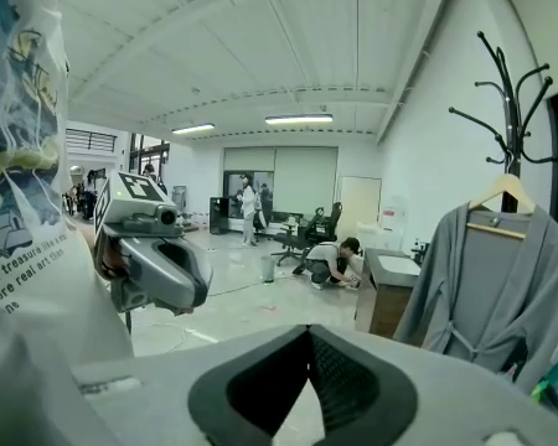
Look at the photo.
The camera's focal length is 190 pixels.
1. Estimate the camera's range to the spot at (251, 165). Report lengths in m. Use a full sentence.
The spot at (251, 165) lies at roughly 4.8 m from the camera.
2. Compare the spot at (176, 306) with the spot at (375, 234): which one is closer to the camera? Use a full sentence.
Measured from the camera, the closer of the spot at (176, 306) and the spot at (375, 234) is the spot at (176, 306).
3. distance from camera to the spot at (396, 301) in m? Use a full sentence.
From where the picture was taken, the spot at (396, 301) is about 0.8 m away.
4. How much distance separates the camera from the spot at (368, 143) in m? Use a full sentence.
As far as I can tell, the spot at (368, 143) is 3.8 m from the camera.
